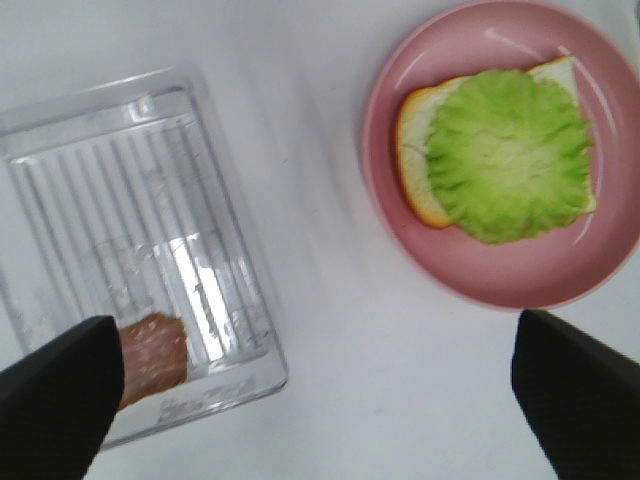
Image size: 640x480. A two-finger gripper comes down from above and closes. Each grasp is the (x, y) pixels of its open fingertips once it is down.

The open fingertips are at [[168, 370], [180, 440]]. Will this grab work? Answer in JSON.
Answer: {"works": true}

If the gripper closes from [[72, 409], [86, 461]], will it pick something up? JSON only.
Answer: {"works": false, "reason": "misses"}

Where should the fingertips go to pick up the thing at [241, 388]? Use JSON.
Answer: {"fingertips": [[181, 372], [184, 431]]}

